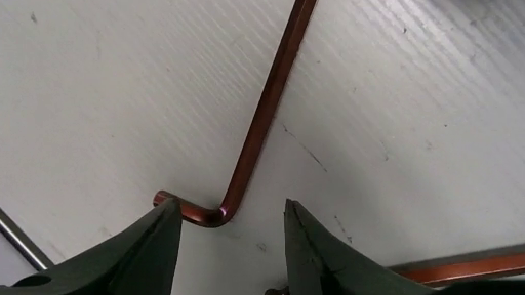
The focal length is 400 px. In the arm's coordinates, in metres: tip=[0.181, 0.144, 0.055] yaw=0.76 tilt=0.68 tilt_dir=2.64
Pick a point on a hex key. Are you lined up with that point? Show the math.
Hex key: at (205, 217)
Spot straight below the gripper: (255, 180)
Offset right in the picture ≈ -0.023 m
Offset up in the picture ≈ -0.020 m
Picture right, in the arm's axes = (cos(yaw), sin(yaw)) = (cos(0.76), sin(0.76)) = (0.725, 0.689)
Picture up, in the arm's axes = (-sin(yaw), cos(yaw)) = (-0.689, 0.725)
Move = offset right × picture right + offset up × picture up = -0.023 × (0.725, 0.689) + (-0.020) × (-0.689, 0.725) = (-0.003, -0.030) m
Target = tip + move = (0.181, 0.144) + (-0.003, -0.030) = (0.178, 0.114) m
Length of the move = √((-0.003)² + (-0.030)²) = 0.030 m
Lined up (within 0.02 m)? 0.030 ≥ 0.02, so no
